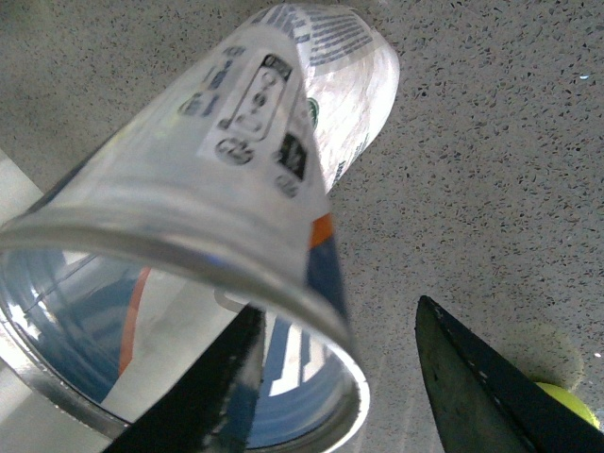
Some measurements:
Question: What horizontal-and-vertical displacement aligns the gripper with the can at pixel (210, 158)? Round it.
Answer: 0.03m to the left and 0.04m up

Question: What's the camera depth reading for the can at pixel (210, 158)? Round it.
Answer: 0.07m

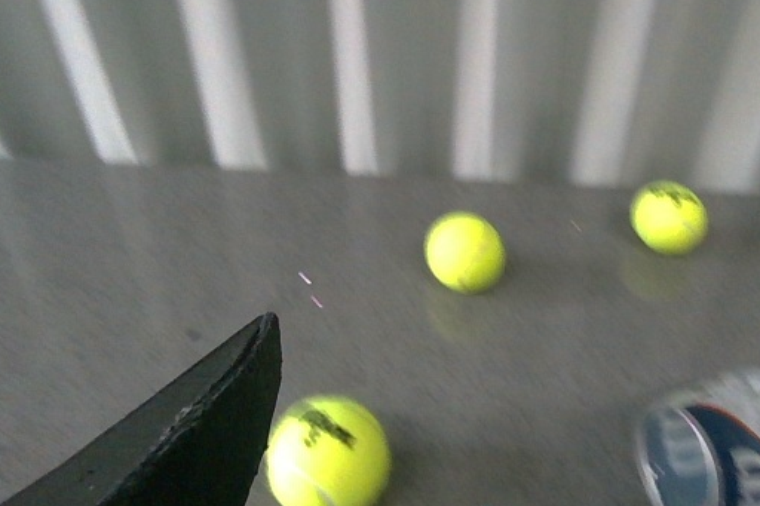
Question: What horizontal-and-vertical displacement aligns the gripper with the can? Round it.
Answer: 0.13m to the right and 0.20m down

Question: What's the camera depth reading for the can? Round it.
Answer: 0.31m

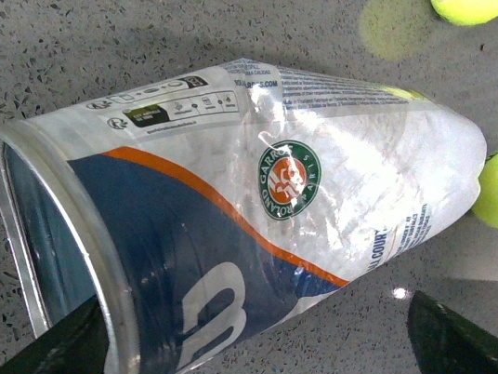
Question: What horizontal-and-vertical displacement aligns the gripper with the can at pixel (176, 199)? Round it.
Answer: 0.02m to the left and 0.03m up

Question: What's the camera depth reading for the can? Round it.
Answer: 0.09m

